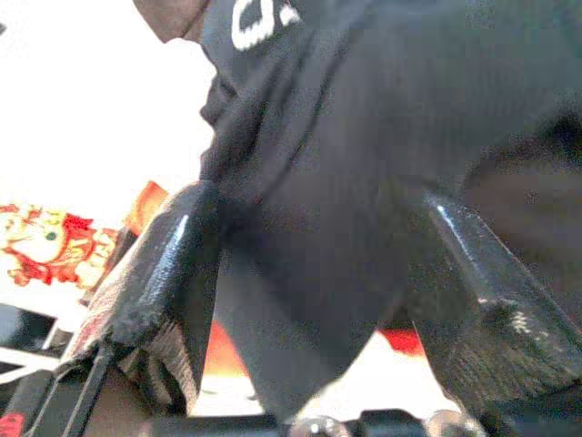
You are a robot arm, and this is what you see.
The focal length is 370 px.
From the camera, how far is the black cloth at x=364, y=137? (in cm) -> 10.3 centimetres
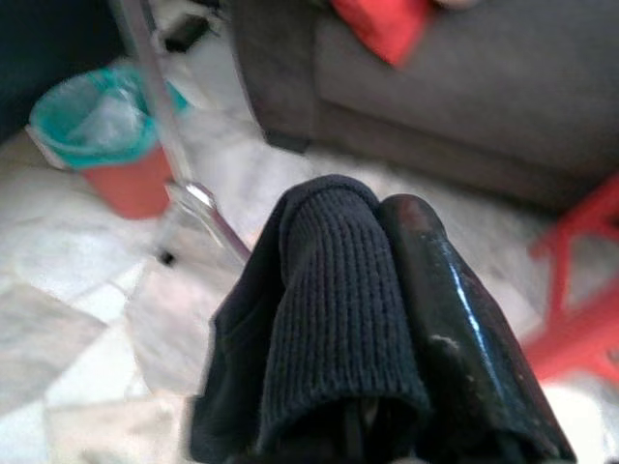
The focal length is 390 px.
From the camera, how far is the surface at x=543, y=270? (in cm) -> 89.6 centimetres
